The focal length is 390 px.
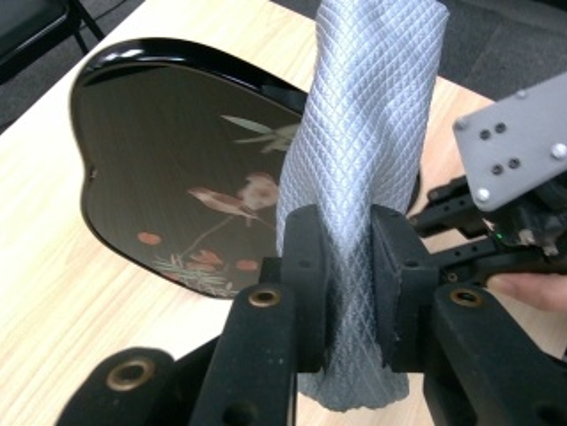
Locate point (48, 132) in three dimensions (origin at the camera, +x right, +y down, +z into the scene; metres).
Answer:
(-0.264, -0.091, 0.447)

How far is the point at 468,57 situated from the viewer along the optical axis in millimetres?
1272

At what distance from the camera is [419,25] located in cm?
10.1

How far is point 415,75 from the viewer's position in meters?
0.103

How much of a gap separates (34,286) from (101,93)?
314mm

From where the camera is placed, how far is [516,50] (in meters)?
1.260

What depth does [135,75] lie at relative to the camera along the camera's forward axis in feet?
0.442

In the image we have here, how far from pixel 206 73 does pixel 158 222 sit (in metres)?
0.126

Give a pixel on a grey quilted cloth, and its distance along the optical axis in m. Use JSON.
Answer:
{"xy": [372, 114], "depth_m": 0.098}

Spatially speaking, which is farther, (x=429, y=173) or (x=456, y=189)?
(x=429, y=173)

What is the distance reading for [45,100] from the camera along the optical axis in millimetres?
464

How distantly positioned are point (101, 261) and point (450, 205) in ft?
1.052

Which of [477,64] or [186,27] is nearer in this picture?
[186,27]

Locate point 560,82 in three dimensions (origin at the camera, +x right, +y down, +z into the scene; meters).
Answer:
(0.119, -0.056, 0.157)

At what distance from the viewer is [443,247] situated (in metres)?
0.350

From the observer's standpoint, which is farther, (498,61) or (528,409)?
(498,61)

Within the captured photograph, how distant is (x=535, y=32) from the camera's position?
127.6 cm

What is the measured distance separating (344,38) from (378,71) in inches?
0.47
